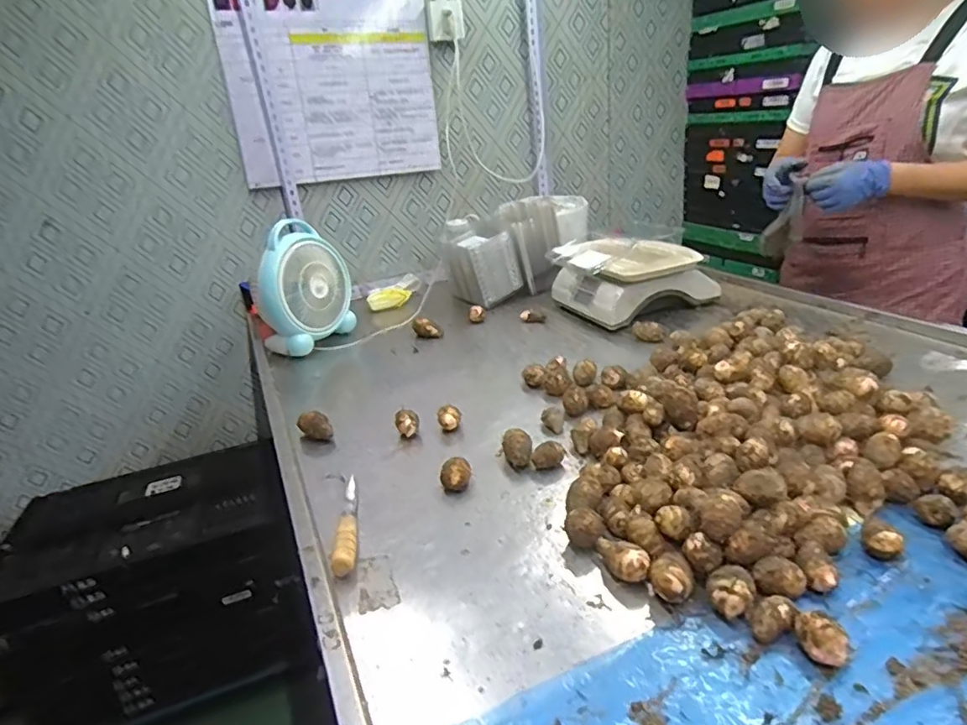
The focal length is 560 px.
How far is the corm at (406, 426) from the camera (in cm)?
84.5
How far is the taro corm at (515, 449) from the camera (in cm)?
75.5
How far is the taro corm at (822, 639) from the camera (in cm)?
45.4
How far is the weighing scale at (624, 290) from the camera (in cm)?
124.1
